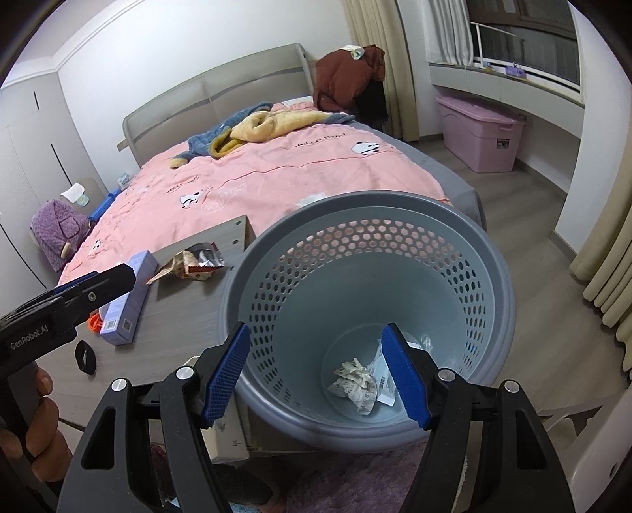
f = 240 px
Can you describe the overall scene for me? This is a bedroom seen through a wide-angle view, with a gripper with blue-tipped jaws in the foreground. The room has white walls, a wood-look floor, beige curtains and a bed with rumpled bedding. Various everyday items are scattered on the bed and nearby surfaces, giving it a lived-in look.
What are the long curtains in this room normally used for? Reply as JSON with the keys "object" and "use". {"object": "curtains", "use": "covering a window to block light and give privacy"}
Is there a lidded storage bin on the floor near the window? Yes, a pink storage bin with a lid sits on the floor below the window ledge.
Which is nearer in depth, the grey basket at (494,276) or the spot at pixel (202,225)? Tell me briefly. The grey basket at (494,276) is closer to the camera.
